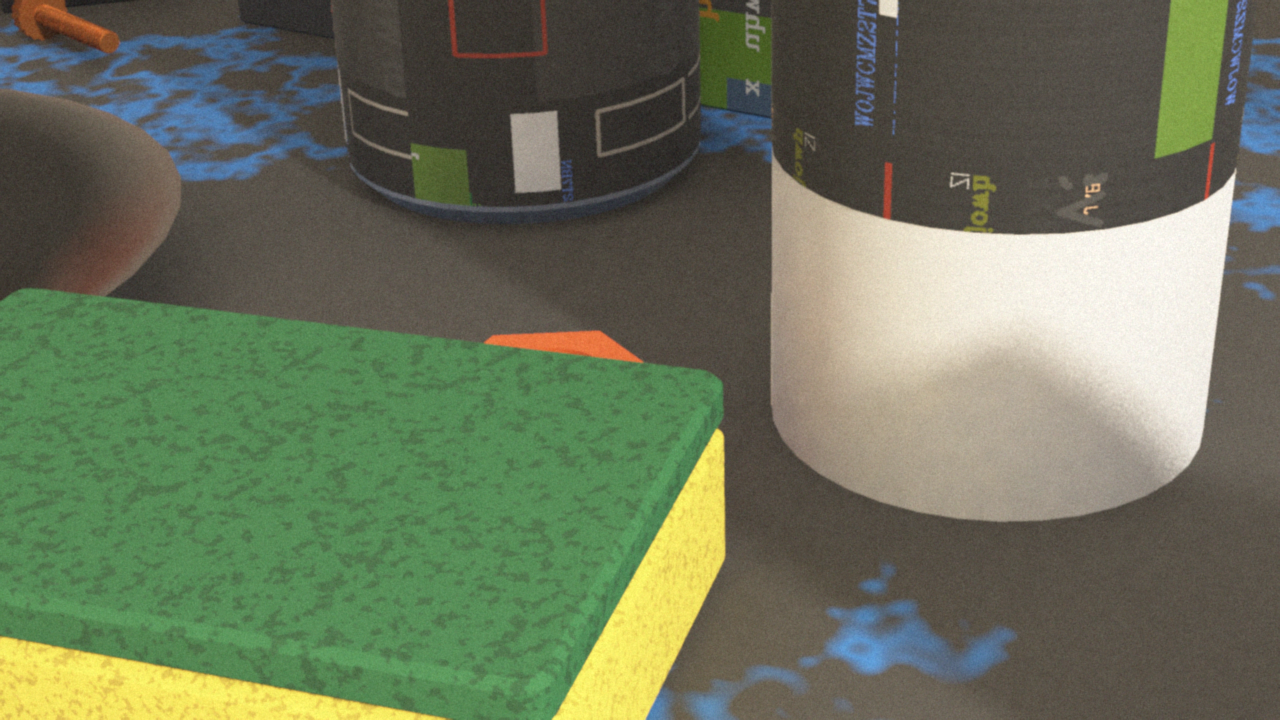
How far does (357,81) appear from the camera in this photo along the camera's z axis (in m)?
0.327

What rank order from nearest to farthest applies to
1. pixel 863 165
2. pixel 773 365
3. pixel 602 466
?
pixel 602 466, pixel 863 165, pixel 773 365

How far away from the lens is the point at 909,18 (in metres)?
0.213

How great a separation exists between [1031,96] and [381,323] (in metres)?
0.121

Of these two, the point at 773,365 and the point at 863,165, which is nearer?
the point at 863,165

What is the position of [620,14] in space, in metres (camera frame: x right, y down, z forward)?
(-0.003, -0.058, 0.313)

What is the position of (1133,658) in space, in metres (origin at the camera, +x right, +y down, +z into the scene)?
(0.056, 0.034, 0.213)

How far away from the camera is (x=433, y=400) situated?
217 millimetres

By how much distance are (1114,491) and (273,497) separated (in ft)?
0.354

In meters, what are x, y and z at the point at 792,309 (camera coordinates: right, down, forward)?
(0.020, -0.007, 0.247)

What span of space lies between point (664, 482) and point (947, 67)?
58mm

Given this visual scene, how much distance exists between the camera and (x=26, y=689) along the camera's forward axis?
0.189 m

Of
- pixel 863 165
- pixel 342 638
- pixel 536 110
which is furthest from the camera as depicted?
pixel 536 110

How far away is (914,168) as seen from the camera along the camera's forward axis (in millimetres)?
221

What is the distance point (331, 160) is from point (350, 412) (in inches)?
6.00

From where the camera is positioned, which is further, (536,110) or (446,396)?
(536,110)

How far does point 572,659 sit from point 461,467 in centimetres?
3.4

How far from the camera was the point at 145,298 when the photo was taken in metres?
0.306

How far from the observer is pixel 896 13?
0.214m

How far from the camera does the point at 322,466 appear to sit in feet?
0.670

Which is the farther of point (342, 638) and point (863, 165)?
point (863, 165)

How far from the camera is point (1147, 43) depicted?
0.212m

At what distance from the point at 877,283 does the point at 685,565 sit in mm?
45
